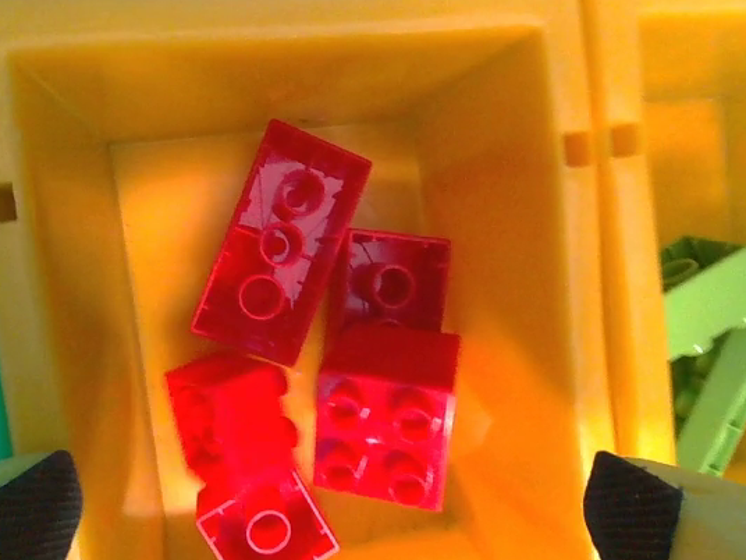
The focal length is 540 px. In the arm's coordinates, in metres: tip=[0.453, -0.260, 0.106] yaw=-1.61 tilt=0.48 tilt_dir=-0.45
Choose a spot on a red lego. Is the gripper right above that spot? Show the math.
Red lego: pixel (390, 279)
Going straight down, the gripper lands at: (291, 402)
Offset right in the image ≈ 0.031 m
Offset up in the image ≈ 0.034 m
Image right, in the arm's axes = (cos(yaw), sin(yaw)) = (cos(-1.61), sin(-1.61)) = (-0.039, -0.999)
Image up, in the arm's axes = (-sin(yaw), cos(yaw)) = (0.999, -0.039)
Move = offset right × image right + offset up × image up = 0.031 × (-0.039, -0.999) + 0.034 × (0.999, -0.039) = (0.033, -0.032) m
Goal = tip + move = (0.453, -0.260) + (0.033, -0.032) = (0.486, -0.292) m
Length of the move = √(0.033² + (-0.032)²) = 0.046 m
Lined up (within 0.02 m)? 0.046 ≥ 0.02, so no
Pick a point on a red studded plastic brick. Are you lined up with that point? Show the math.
Red studded plastic brick: pixel (298, 202)
Going straight down, the gripper lands at: (291, 402)
Offset right in the image ≈ 0.003 m
Offset up in the image ≈ 0.055 m
Image right, in the arm's axes = (cos(yaw), sin(yaw)) = (cos(-1.61), sin(-1.61)) = (-0.039, -0.999)
Image up, in the arm's axes = (-sin(yaw), cos(yaw)) = (0.999, -0.039)
Move = offset right × image right + offset up × image up = 0.003 × (-0.039, -0.999) + 0.055 × (0.999, -0.039) = (0.055, -0.005) m
Goal = tip + move = (0.453, -0.260) + (0.055, -0.005) = (0.508, -0.265) m
Length of the move = √(0.055² + (-0.005)²) = 0.055 m
Lined up (within 0.02 m)? 0.055 ≥ 0.02, so no
